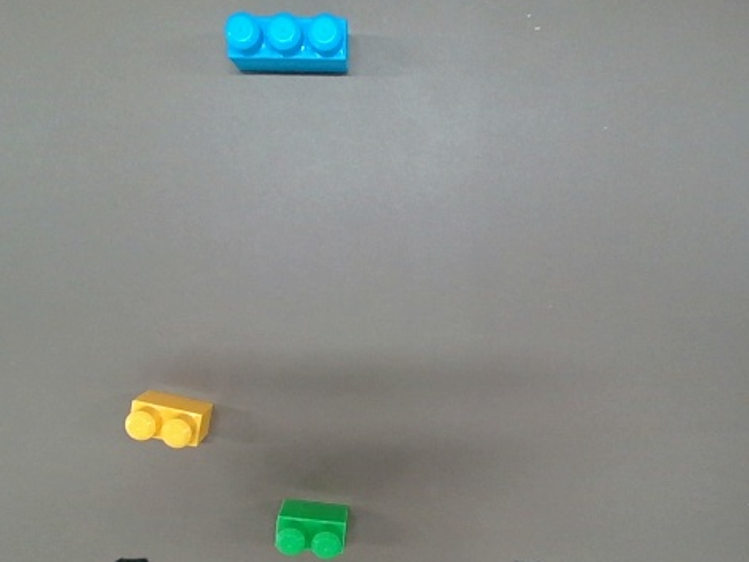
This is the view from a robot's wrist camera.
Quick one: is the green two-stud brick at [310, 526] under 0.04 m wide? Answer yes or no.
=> No
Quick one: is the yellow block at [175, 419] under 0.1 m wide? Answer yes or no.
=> Yes
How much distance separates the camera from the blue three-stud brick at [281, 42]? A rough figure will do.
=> Approximately 0.46 m
